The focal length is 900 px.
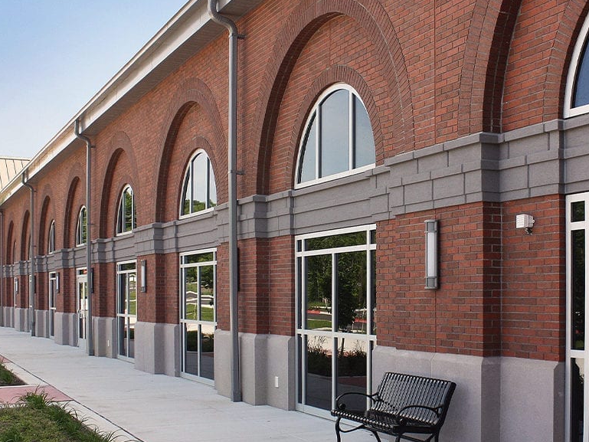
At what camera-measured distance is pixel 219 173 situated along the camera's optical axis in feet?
56.9

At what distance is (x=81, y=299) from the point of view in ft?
101

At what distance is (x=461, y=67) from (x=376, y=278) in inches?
128

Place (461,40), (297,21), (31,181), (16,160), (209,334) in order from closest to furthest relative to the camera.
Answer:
(461,40) → (297,21) → (209,334) → (31,181) → (16,160)

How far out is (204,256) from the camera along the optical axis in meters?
19.0

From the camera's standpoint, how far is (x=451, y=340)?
9.65 meters

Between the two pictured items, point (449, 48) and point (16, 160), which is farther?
point (16, 160)

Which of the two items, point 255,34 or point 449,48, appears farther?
point 255,34

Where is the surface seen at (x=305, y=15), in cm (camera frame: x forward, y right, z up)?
(1358, 16, 311)

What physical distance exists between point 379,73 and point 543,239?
387 cm

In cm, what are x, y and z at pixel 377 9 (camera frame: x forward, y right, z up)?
(1148, 106, 272)

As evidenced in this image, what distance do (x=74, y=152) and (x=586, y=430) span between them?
25856 mm

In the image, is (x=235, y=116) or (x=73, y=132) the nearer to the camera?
(x=235, y=116)

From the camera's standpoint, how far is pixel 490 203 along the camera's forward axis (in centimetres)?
922

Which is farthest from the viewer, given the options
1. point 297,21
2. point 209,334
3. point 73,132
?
point 73,132

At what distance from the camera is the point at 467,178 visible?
30.8 ft

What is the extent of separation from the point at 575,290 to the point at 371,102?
14.7 ft

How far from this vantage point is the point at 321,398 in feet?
44.7

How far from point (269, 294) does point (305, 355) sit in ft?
4.80

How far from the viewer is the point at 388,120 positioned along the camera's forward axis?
11451 millimetres

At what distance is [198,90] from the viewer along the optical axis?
727 inches

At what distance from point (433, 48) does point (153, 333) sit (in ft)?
42.2

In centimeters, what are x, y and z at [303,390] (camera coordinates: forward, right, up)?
(1423, 15, -265)
